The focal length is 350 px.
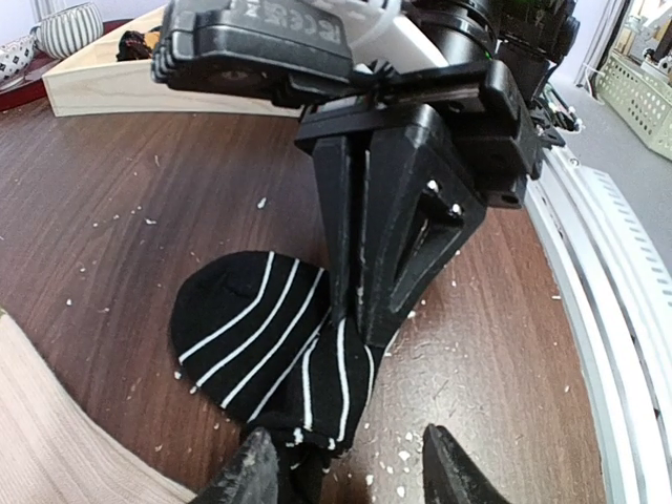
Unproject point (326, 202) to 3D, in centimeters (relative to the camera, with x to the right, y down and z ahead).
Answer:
(-0.8, -2.4, 13.8)

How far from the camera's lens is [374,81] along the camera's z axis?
123mm

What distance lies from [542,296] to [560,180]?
0.472 feet

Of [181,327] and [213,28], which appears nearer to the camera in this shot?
[213,28]

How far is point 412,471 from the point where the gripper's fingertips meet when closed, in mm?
47

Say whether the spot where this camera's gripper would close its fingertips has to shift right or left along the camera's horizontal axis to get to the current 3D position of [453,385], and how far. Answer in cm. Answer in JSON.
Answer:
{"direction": "right", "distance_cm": 4.7}

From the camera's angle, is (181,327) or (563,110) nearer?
(181,327)

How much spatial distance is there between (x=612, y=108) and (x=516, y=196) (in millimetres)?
558

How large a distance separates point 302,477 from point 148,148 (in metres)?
0.243

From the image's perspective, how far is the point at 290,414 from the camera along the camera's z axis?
9.8 centimetres

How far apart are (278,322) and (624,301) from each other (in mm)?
219

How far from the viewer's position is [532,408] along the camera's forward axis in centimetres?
13.9

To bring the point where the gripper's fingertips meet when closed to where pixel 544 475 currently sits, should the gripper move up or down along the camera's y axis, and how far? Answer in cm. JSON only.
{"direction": "down", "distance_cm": 4.1}

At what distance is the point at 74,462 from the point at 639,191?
482 millimetres

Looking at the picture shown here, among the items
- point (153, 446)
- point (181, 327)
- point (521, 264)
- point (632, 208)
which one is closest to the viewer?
point (153, 446)

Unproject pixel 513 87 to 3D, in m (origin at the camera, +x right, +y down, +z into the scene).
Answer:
(0.057, -0.059, 0.100)

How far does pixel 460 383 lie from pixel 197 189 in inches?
7.31

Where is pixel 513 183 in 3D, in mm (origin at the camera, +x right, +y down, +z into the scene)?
(68, -32, 130)

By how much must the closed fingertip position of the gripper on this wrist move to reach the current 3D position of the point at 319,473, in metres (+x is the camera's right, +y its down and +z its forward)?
(-0.010, 0.025, 0.020)

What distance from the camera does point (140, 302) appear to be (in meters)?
0.152

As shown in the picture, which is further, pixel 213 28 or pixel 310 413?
pixel 310 413

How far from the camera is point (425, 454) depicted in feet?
0.283

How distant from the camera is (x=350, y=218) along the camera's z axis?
0.135 m

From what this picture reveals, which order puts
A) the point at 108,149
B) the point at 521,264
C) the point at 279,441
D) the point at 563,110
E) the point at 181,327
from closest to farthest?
the point at 279,441 → the point at 181,327 → the point at 521,264 → the point at 108,149 → the point at 563,110

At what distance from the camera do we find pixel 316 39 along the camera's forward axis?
80mm

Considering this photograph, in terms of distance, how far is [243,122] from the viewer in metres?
0.262

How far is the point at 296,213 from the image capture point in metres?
0.201
